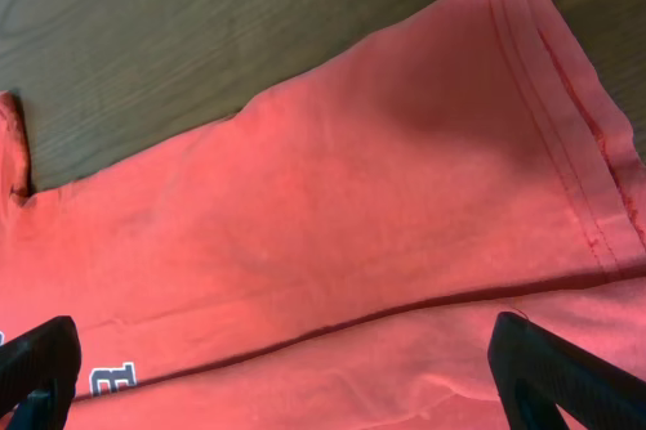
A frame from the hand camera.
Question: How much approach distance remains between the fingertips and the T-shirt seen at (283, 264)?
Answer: approximately 0.157 metres

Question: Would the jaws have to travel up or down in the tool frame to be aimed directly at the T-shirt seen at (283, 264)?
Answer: down

